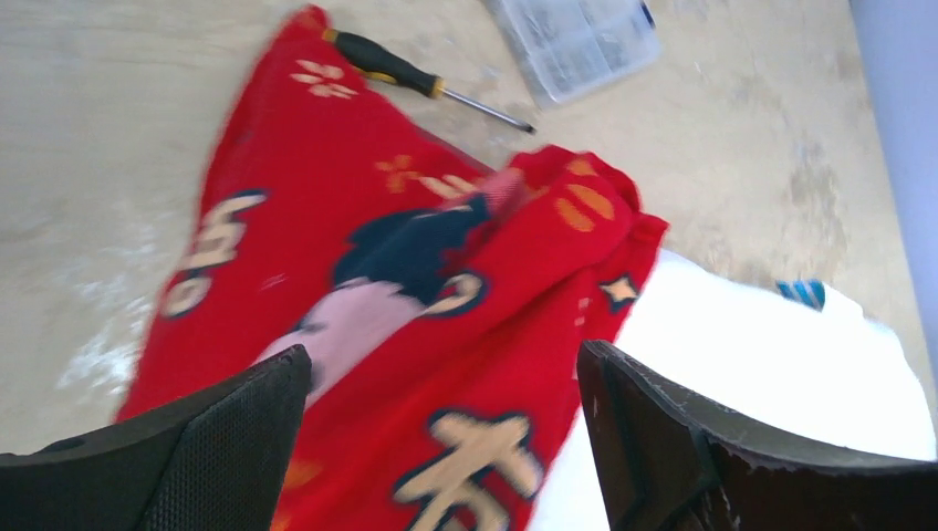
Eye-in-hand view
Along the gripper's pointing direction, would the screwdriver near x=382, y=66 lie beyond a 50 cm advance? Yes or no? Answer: No
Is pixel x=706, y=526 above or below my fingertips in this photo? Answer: In the photo, pixel x=706, y=526 is below the fingertips.
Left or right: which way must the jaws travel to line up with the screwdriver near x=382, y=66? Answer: Left, I think.
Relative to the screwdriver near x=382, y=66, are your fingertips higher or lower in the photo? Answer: In the photo, the fingertips appear lower than the screwdriver near x=382, y=66.
